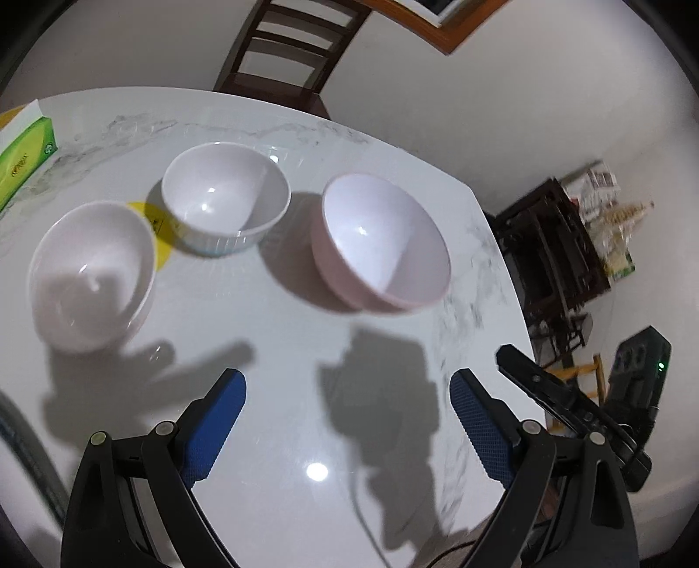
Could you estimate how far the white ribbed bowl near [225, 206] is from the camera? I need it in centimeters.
25.0
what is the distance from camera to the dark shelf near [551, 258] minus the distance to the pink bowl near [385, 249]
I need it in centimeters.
112.2
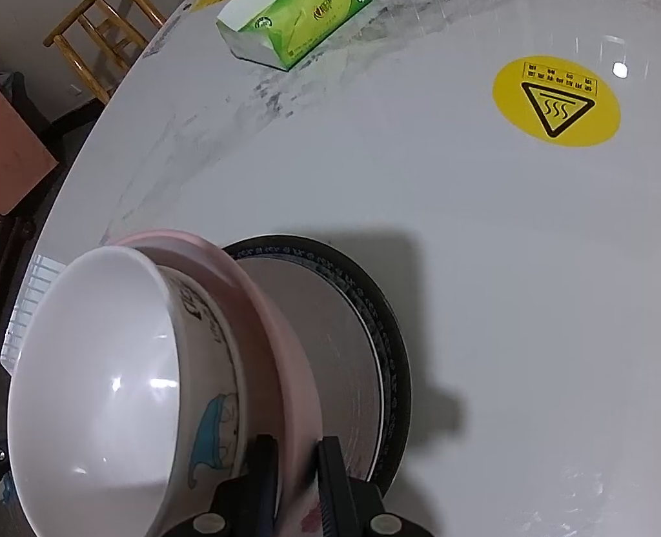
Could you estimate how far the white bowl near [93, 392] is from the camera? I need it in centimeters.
14.6
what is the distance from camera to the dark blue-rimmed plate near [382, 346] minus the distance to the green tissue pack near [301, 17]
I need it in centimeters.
-13.8
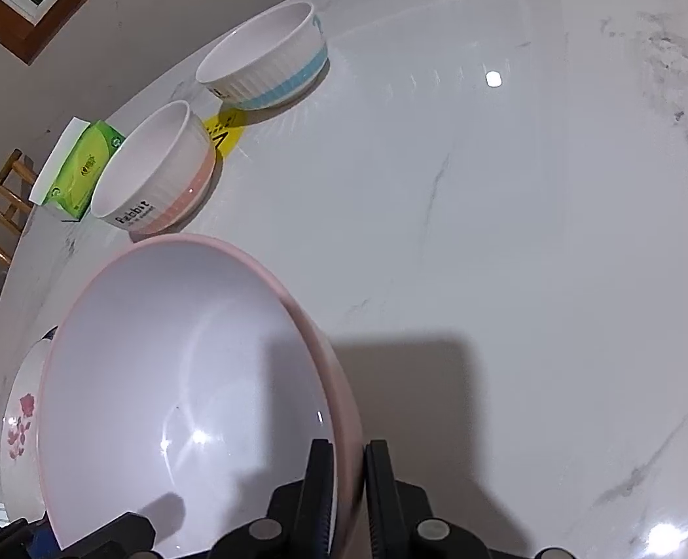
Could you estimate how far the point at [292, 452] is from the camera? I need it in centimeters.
15.7
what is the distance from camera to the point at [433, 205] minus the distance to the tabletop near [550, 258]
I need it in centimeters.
4.0
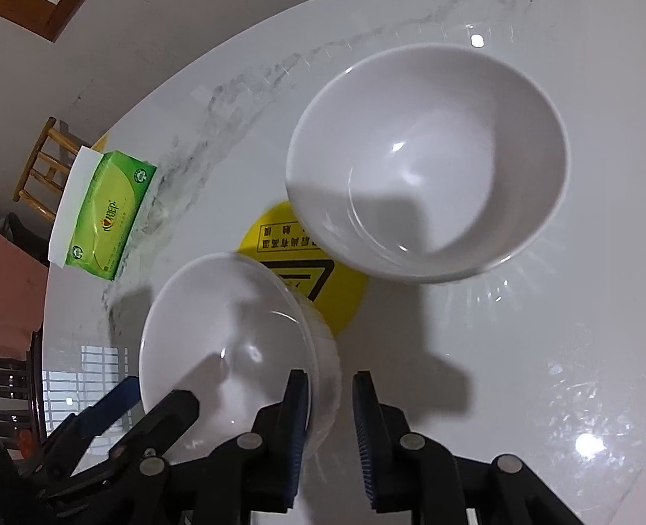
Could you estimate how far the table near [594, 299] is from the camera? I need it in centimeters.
11.5
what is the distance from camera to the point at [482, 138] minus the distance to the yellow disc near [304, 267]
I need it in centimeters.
-3.9
